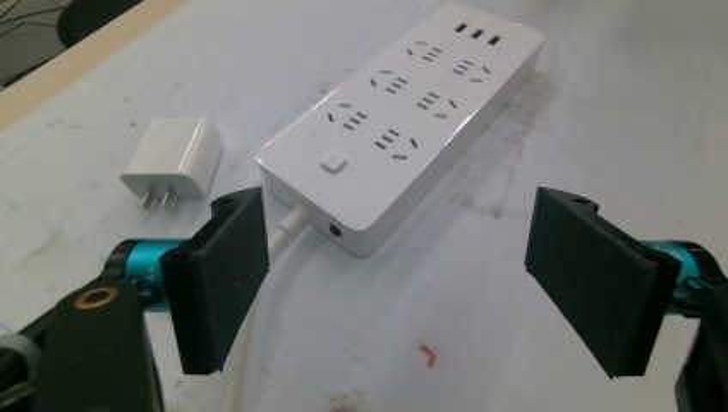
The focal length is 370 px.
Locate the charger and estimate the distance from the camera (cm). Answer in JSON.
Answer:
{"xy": [174, 158], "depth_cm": 22.8}

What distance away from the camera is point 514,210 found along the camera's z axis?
0.218m

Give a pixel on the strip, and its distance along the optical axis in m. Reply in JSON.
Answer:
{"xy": [404, 112], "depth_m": 0.232}

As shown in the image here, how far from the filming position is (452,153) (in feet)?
0.745

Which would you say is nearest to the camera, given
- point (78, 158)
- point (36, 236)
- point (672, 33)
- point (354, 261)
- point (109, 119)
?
point (354, 261)

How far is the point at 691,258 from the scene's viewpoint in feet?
0.250

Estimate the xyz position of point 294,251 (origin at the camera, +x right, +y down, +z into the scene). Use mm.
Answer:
(-38, 26, 209)

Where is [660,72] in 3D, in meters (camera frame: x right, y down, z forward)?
(0.234, -0.104, 0.289)

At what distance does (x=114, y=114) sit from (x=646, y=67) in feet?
1.399

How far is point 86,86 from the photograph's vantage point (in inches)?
12.52

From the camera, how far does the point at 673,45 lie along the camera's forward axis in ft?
1.019

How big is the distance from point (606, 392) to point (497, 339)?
48 millimetres

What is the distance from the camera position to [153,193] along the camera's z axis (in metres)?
0.233

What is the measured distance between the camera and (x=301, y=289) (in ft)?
0.637

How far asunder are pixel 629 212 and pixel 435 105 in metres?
0.129

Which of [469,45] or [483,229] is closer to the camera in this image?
[483,229]

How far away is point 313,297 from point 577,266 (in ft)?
0.439

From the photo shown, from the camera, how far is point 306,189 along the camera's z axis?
0.648ft

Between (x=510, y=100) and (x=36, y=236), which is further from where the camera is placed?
(x=510, y=100)
